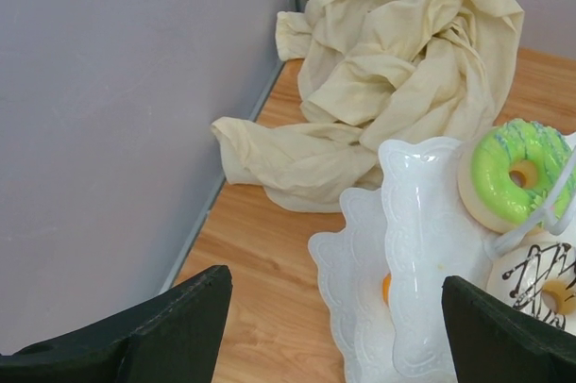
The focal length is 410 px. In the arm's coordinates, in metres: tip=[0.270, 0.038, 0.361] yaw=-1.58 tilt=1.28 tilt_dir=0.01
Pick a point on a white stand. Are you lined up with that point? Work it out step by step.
White stand: at (504, 244)
Where the gripper would land if it went straight down: (350, 366)
Offset right in the picture ≈ 0.092 m
Offset up in the picture ≈ 0.045 m
Picture right, in the arm's axes = (cos(yaw), sin(yaw)) = (cos(-1.58), sin(-1.58)) = (-0.009, -1.000)
Picture up, in the arm's axes = (-sin(yaw), cos(yaw)) = (1.000, -0.009)
Move = offset right × picture right + offset up × picture up = 0.092 × (-0.009, -1.000) + 0.045 × (1.000, -0.009) = (0.044, -0.092) m
Goal = tip + move = (0.270, 0.038) + (0.044, -0.092) = (0.314, -0.054) m
Length of the move = √(0.044² + (-0.092)²) = 0.102 m
Lined up (within 0.02 m)? 0.102 ≥ 0.02, so no
